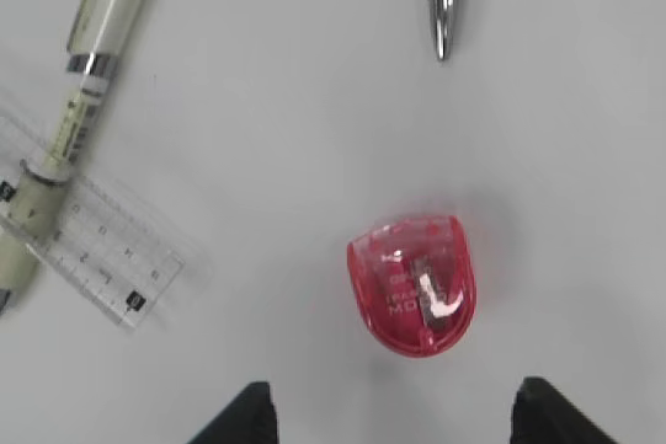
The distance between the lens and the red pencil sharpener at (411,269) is 18.0 cm.
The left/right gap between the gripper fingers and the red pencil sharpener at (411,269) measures 0.7 cm to the right.
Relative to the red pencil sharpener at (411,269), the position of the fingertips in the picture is lower.
